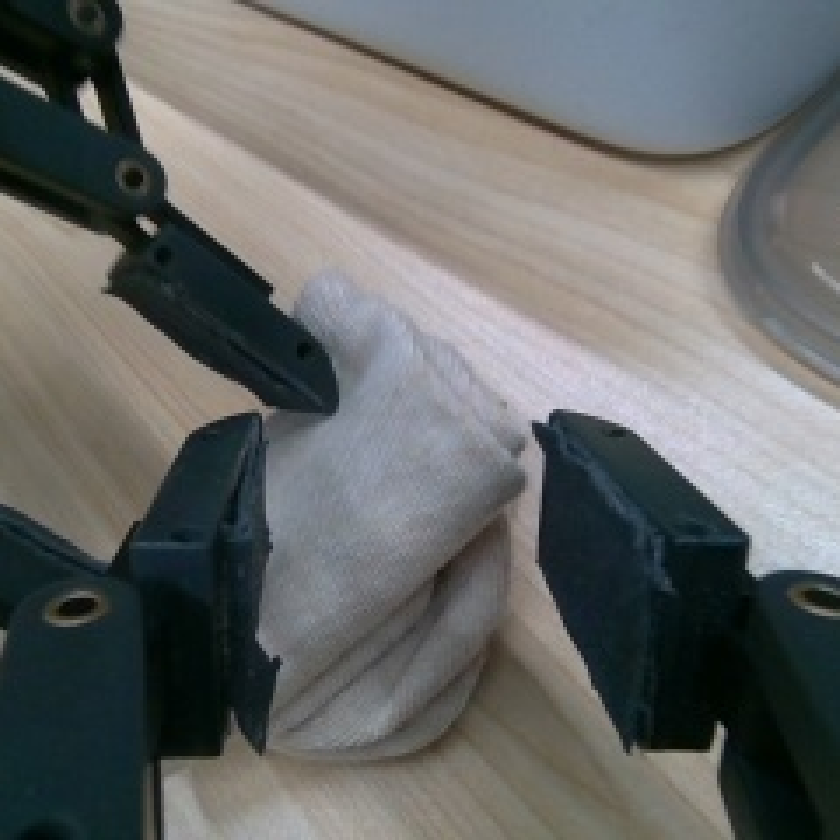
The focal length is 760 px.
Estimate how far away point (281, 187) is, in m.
0.203
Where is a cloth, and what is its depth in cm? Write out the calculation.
Position in the image: (390, 474)
Edges: (385, 753), (400, 312)
Apparent span = sqrt((400 - 385)^2 + (753 - 312)^2) = 441 px
Actual span: about 6.9 cm
Distance from the camera = focal length * actual span / apparent span = 760 * 6.9 / 441 = 11.9 cm
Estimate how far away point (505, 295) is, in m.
0.165
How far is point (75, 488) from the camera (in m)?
0.174
